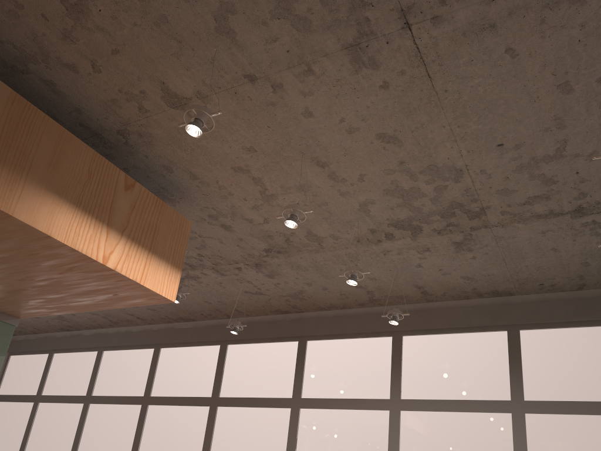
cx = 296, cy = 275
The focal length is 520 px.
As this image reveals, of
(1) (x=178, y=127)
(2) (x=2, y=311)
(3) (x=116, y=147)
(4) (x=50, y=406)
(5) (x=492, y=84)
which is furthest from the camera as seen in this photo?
(4) (x=50, y=406)

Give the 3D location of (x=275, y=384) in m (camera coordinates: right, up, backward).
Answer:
(-0.22, -1.12, -5.32)

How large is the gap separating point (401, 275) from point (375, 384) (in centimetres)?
110

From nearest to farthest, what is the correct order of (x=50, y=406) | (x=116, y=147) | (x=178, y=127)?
(x=178, y=127) → (x=116, y=147) → (x=50, y=406)

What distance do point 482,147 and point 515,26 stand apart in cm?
77

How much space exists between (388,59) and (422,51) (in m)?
0.15

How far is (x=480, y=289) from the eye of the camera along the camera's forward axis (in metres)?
4.47

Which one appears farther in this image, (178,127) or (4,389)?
(4,389)

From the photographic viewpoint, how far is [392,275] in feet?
14.4

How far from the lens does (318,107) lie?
8.59 ft

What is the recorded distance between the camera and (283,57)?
235cm

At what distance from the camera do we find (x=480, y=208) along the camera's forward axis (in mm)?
3300

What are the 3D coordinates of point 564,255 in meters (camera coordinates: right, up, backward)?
(1.94, 0.15, -3.74)

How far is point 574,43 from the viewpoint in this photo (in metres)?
2.11

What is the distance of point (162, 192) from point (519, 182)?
7.48 ft

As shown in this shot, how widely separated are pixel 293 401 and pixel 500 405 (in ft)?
6.38

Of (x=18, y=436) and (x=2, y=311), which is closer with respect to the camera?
(x=2, y=311)

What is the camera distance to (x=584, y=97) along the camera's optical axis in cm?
237

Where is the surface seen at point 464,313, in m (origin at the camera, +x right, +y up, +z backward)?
(1.49, -0.33, -4.61)

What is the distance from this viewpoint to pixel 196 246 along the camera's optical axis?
4.29 metres

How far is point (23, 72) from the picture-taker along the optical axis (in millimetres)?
2624

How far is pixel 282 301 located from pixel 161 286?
2.23 metres

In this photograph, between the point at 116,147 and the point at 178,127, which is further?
the point at 116,147
